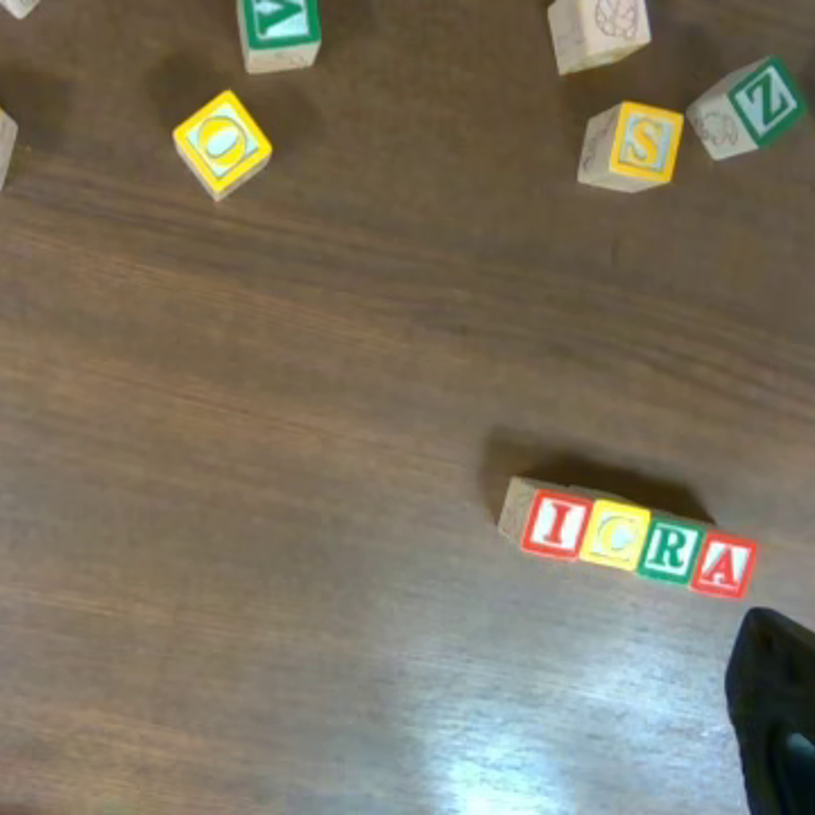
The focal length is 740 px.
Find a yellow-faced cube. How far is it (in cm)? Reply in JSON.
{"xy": [222, 146], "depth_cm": 30.2}
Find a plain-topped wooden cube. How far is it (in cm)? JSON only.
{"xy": [616, 35], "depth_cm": 31.8}
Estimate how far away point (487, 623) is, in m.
0.379
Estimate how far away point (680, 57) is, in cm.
35.5
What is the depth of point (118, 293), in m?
0.333
